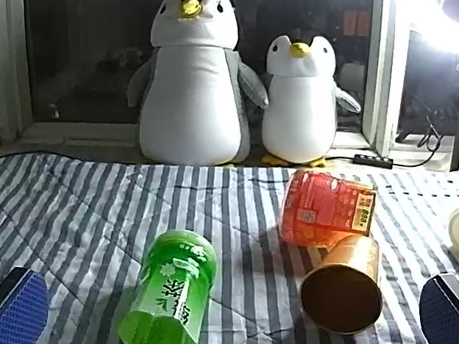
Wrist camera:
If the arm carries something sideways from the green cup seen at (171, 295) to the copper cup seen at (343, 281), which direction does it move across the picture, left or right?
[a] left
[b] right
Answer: b
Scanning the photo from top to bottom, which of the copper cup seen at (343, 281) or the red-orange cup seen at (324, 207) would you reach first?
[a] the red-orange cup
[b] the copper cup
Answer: a
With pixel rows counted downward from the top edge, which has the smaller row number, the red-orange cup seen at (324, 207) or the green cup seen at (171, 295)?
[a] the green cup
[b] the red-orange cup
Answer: b
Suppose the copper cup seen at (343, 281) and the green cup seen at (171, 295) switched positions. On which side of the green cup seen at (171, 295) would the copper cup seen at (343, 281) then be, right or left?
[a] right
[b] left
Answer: b
